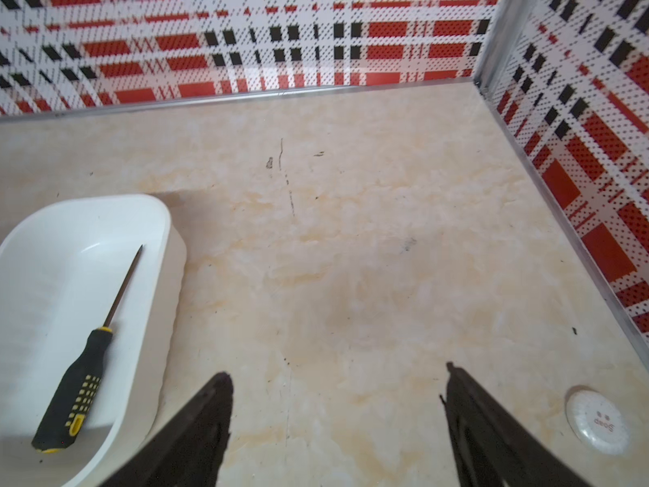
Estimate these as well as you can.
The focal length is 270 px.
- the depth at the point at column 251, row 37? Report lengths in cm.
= 46.3
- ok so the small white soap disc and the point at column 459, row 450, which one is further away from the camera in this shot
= small white soap disc
